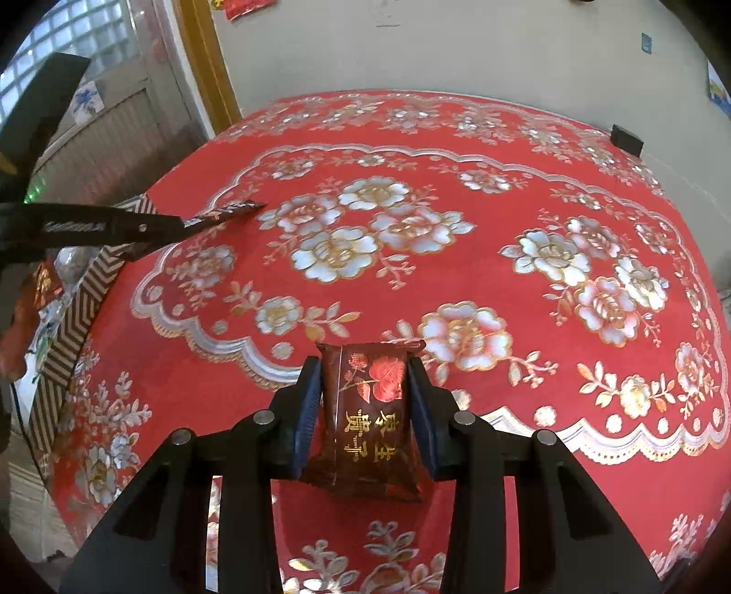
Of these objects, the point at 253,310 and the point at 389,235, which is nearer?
the point at 253,310

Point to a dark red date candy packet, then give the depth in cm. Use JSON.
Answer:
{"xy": [370, 411], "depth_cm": 9.7}

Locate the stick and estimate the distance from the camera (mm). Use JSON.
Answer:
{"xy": [229, 212], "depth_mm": 210}

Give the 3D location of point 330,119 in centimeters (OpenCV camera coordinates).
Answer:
(-5.0, -28.8, 38.2)

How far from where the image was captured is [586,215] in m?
0.19

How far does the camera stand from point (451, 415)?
80mm

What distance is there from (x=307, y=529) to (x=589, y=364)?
0.17m

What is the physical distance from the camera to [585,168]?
24.3 centimetres

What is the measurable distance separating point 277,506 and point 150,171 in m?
0.75

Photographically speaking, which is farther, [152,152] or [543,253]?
[152,152]

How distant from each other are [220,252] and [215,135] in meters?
0.65

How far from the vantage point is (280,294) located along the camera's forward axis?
180mm

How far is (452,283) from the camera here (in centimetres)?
16.8

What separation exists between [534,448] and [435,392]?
4.0cm

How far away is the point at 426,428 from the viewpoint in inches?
3.03

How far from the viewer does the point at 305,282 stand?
0.18 m

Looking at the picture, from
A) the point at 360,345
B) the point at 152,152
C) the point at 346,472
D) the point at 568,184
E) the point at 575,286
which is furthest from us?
the point at 152,152

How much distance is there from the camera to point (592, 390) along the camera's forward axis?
11.3 centimetres

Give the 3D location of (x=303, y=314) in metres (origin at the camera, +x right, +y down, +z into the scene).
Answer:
(-0.035, 0.009, 0.168)
